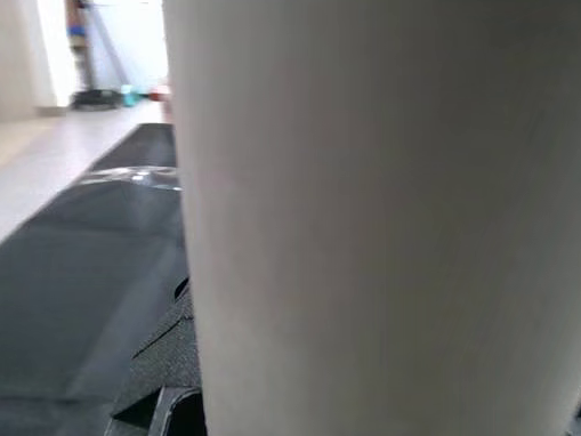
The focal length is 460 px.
Pixel (x=224, y=325) sits 5.8 cm from the camera.
In the comparison between the leg seen at (x=400, y=203) and pixel (x=169, y=332), the closer to the camera is the leg seen at (x=400, y=203).
The camera is separated from pixel (x=521, y=185) by 4.2 cm.
Pixel (x=550, y=43) and the leg seen at (x=400, y=203) are 1.8 cm apart.
The camera sees pixel (x=550, y=43) at a depth of 3.7 cm.
Seen from the camera, pixel (x=138, y=360) lies at a depth of 7.1 cm.
As for pixel (x=505, y=127) and pixel (x=261, y=416), the farther away is pixel (x=261, y=416).
A straight line from pixel (x=261, y=416) to pixel (x=521, y=185) would be 4.2 cm long.
